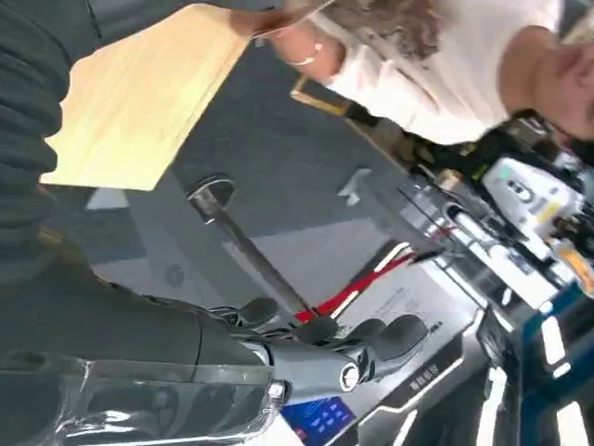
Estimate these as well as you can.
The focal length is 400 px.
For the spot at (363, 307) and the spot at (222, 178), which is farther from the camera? The spot at (363, 307)
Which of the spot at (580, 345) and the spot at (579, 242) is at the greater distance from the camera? The spot at (580, 345)
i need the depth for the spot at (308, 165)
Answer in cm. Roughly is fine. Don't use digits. Two hundred seventy-eight centimetres
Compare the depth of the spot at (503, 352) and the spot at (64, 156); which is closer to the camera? The spot at (64, 156)
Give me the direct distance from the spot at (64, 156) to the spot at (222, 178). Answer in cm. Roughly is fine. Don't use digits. One hundred sixty-eight centimetres
